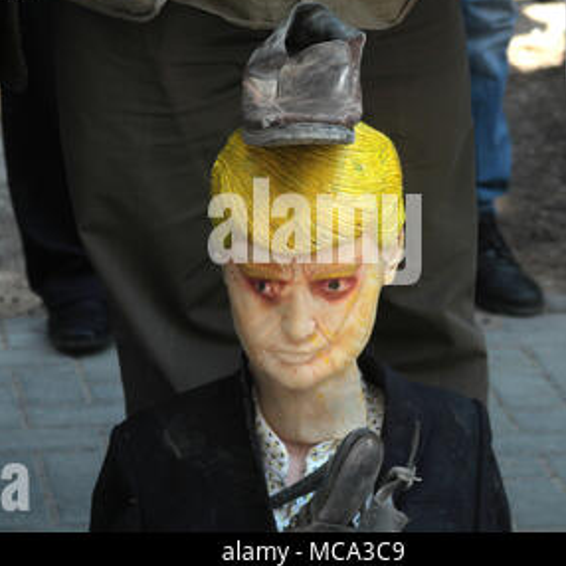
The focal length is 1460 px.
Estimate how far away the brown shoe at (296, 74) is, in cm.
180.1
